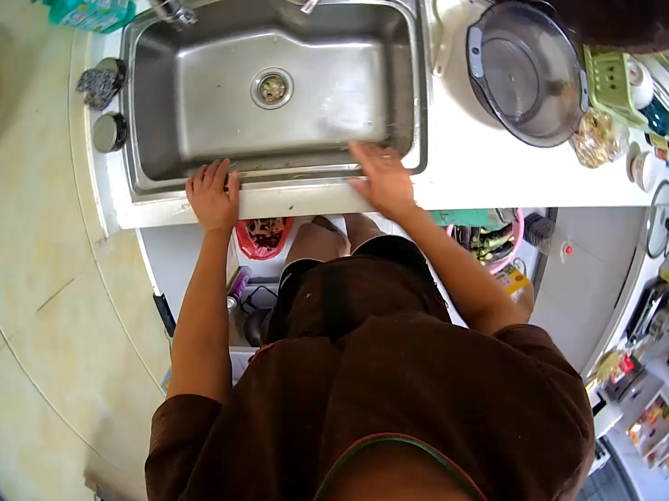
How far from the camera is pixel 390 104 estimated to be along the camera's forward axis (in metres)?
0.587

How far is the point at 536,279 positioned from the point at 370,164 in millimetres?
1719

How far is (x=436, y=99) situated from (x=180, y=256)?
665 millimetres

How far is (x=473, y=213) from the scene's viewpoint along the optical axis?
807 millimetres

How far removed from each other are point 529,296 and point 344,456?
5.425 ft

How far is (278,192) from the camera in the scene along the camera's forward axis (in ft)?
1.648

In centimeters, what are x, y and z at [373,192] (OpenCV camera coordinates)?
(6.7, -10.0, 47.4)

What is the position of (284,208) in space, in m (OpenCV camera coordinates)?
(-0.093, -0.076, 0.510)

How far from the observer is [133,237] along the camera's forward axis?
571 mm

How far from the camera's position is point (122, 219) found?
1.642 feet

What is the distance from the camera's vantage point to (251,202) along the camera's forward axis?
20.11 inches

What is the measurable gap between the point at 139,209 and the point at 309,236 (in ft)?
1.594

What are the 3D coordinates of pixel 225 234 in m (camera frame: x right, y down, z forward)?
(-0.192, -0.025, 0.468)

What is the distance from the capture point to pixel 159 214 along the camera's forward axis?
1.721 ft

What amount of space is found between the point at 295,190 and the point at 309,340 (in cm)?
29.9

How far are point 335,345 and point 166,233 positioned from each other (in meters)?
0.534

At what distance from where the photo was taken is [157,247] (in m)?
0.604

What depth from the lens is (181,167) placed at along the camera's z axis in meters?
0.637
